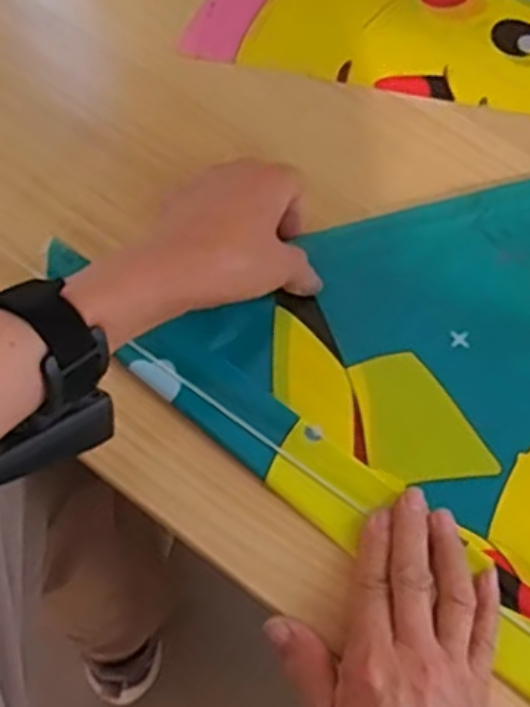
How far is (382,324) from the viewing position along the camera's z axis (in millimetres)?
509

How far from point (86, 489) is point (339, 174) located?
27.6 centimetres

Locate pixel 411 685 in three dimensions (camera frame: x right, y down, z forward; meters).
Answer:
(0.071, 0.161, 0.397)

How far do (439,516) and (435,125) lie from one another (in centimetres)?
27.2

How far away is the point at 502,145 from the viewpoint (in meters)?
0.565

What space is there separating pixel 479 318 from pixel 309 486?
152 millimetres

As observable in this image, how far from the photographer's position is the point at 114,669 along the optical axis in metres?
0.820

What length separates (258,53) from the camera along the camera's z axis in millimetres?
587

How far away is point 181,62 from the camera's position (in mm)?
578

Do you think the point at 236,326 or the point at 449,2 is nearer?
the point at 236,326

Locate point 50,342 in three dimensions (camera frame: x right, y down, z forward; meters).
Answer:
(-0.091, -0.004, 0.350)

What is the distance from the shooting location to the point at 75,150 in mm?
556

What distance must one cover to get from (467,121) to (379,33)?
0.094 metres

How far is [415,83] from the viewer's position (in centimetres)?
58.2

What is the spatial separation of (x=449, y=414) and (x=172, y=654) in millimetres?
590

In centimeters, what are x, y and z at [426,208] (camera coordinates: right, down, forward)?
(10.6, -9.5, 54.2)

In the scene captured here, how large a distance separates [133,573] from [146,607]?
0.119ft

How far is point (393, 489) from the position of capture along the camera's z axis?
473 millimetres

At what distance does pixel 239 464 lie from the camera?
476mm
